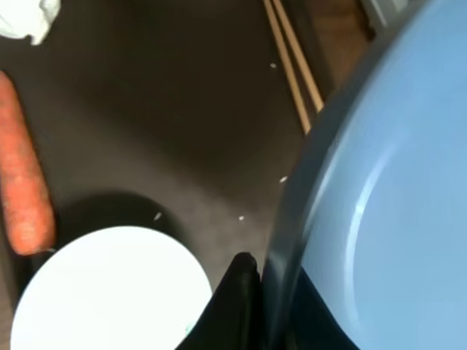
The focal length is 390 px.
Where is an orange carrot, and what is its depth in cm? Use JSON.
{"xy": [29, 219], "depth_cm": 26.0}
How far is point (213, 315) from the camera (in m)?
0.06
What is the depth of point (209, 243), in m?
0.32
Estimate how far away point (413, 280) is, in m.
0.14
